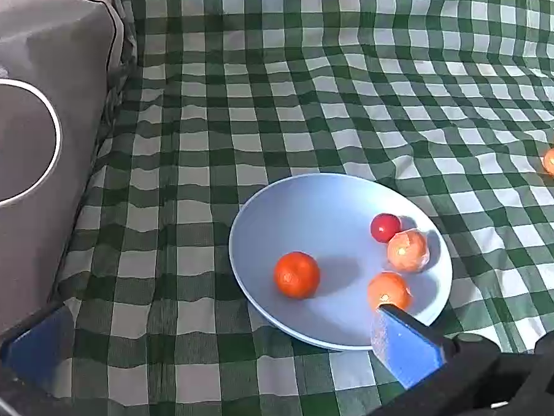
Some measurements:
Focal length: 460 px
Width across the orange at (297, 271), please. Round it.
4 cm
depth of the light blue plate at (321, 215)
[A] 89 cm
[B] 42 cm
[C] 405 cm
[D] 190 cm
B
